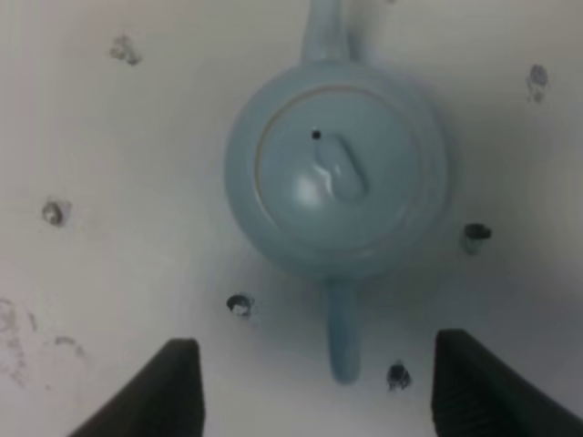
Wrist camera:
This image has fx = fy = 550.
What is the depth value of the spot at <319, 219> (cm)? Tell me briefly.
=> Close to 16.2cm.
What is the depth value of the spot at <222, 392> (cm)? Tell me briefly.
=> Looks like 23.3cm.
What's the camera's distance to the spot at <274, 406> (cm)? Answer in a sentence.
=> It's 23.3cm away.
How far does the camera sit from the spot at <99, 353> (cm)? Tell me briefly.
=> About 23.3cm from the camera.
